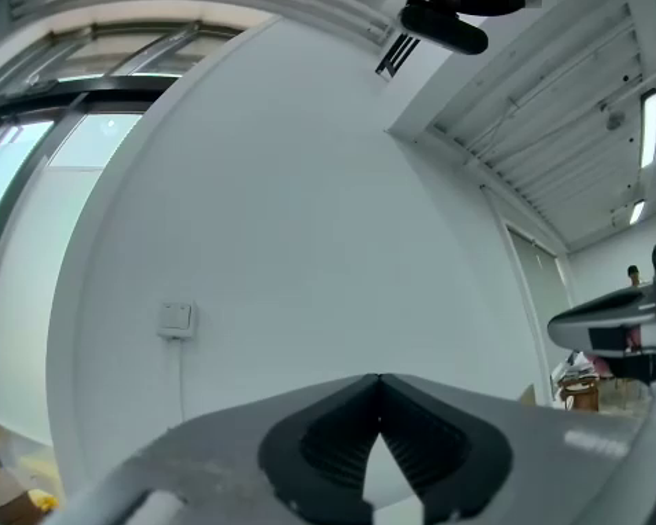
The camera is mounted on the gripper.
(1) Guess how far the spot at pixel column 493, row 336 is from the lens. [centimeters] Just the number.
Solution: 79
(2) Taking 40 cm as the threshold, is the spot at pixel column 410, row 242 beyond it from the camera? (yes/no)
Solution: Yes
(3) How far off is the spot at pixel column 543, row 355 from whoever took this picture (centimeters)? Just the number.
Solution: 88
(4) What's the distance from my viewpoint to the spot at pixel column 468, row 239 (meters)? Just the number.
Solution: 1.01
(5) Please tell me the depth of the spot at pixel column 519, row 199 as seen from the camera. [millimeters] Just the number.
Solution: 1599
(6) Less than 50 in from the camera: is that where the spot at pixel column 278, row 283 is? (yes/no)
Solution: Yes
